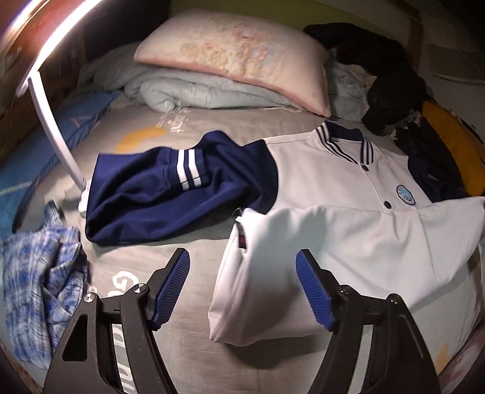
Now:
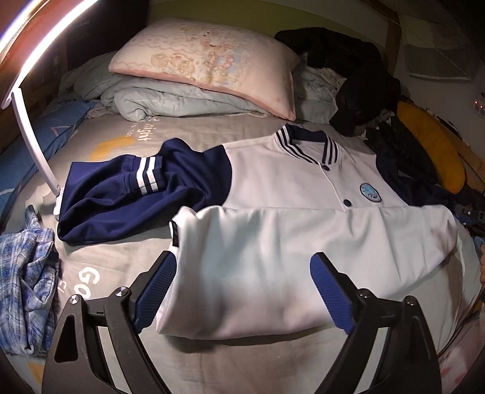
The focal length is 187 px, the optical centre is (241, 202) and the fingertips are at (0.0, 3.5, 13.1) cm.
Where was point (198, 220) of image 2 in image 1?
[269, 221]
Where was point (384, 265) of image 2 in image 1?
[423, 269]
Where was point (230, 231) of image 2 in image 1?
[297, 231]
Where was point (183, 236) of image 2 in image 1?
[252, 237]
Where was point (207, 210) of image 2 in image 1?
[275, 210]
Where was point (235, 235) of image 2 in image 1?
[298, 235]
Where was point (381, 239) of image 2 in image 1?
[421, 243]
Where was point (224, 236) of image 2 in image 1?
[293, 236]
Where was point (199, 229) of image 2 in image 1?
[270, 230]
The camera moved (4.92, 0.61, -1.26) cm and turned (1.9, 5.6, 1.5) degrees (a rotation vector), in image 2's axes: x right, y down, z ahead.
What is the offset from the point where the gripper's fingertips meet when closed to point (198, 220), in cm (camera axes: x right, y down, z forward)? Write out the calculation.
Match in image 1: (269, 221)
Lens distortion: small
With the camera's turn undone = (269, 221) rotated by (-1.9, -5.6, -1.5) degrees = (251, 227)
Parallax in x = 251 − 198 = 53 px
Pixels from centre = 251 − 241 = 10 px
Depth = (focal length × move right − pixels from centre × move ahead) ÷ parallax = (187 × 4.92 − 10 × (-1.26)) ÷ 53 = (920.04 − (-12.6)) ÷ 53 = 932.64 ÷ 53 = 17.6 cm
Right of the camera ≈ -4.2 cm
Down from the camera ≈ 1.8 cm
From the fingertips = (right, down, depth) − fingertips = (-4.2, 1.8, 17.6) − (0.0, 3.5, 13.1) = (-4.2, -1.7, 4.5) cm
Is that point where the fingertips would close? no
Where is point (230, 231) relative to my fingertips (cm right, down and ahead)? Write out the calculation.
Match in image 1: (297, 231)
Lens distortion: small
With the camera's turn undone = (297, 231) rotated by (-1.9, -5.6, -1.5) degrees = (279, 235)
Parallax in x = 279 − 230 = 49 px
Pixels from centre = 279 − 241 = 38 px
Depth = (focal length × move right − pixels from centre × move ahead) ÷ parallax = (187 × 4.92 − 38 × (-1.26)) ÷ 49 = (920.04 − (-47.88)) ÷ 49 = 967.92 ÷ 49 = 19.8 cm
Right of the camera = (x − centre x) × depth ÷ focal length = (230 − 241) × 19.8 ÷ 187 = -1.2 cm
Down from the camera = (y − centre y) × depth ÷ focal length = (231 − 202) × 19.8 ÷ 187 = 3.1 cm
From the fingertips = (right, down, depth) − fingertips = (-1.2, 3.1, 19.8) − (0.0, 3.5, 13.1) = (-1.2, -0.4, 6.7) cm
Is that point where the fingertips would close? no
